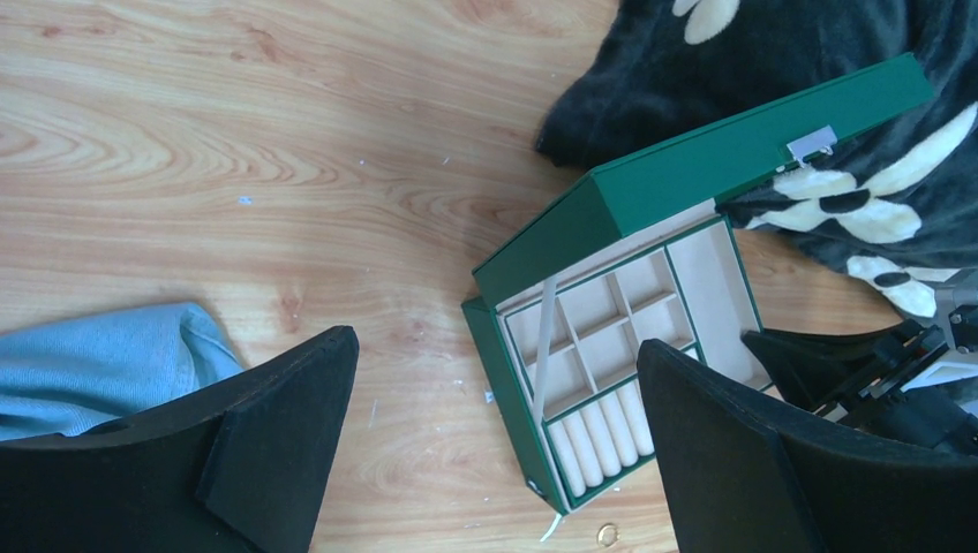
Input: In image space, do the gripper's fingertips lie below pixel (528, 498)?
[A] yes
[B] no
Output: B
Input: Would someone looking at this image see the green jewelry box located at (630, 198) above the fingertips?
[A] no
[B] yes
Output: B
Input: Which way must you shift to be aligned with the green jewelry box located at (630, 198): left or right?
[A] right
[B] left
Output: A
